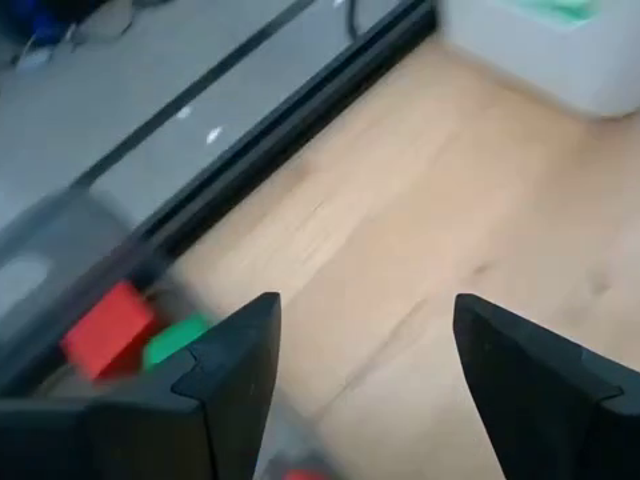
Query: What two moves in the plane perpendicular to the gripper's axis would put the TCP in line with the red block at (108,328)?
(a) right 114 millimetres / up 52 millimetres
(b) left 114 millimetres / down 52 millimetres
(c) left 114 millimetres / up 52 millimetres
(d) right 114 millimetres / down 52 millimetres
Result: (b) left 114 millimetres / down 52 millimetres
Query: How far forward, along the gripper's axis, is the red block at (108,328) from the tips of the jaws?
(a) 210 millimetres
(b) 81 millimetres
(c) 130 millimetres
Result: (b) 81 millimetres
